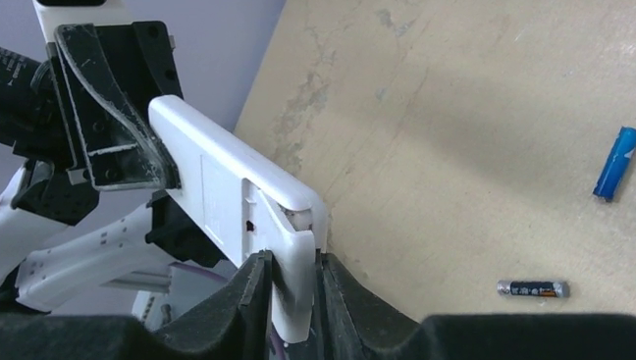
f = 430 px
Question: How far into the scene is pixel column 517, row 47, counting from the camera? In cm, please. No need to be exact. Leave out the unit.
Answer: 33

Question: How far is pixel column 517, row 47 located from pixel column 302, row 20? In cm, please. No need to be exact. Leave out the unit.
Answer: 38

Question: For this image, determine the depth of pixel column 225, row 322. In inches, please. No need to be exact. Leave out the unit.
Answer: 3

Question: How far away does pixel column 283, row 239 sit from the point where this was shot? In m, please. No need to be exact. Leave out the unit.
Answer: 0.15

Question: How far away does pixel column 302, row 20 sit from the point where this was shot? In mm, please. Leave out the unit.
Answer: 637

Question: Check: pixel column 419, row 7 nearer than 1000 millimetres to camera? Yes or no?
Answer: yes

